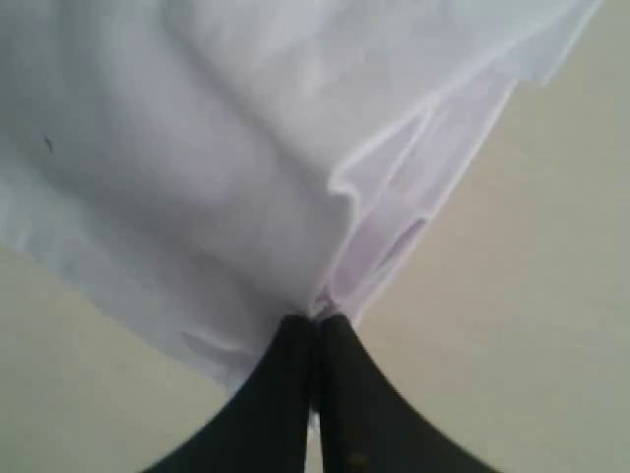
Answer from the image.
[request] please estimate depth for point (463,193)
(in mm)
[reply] The range from the camera to point (463,193) is 149mm.
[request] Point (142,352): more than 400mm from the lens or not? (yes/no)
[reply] no
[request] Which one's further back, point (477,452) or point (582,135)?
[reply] Comparing point (477,452) with point (582,135), the object at greater depth is point (477,452).
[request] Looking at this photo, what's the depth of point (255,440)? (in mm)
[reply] From the lens, point (255,440) is about 68mm away.
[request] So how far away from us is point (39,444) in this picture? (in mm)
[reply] From the lens, point (39,444) is about 280mm away.
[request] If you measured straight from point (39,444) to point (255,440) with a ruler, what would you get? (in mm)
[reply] Measured point to point, point (39,444) and point (255,440) are 278mm apart.
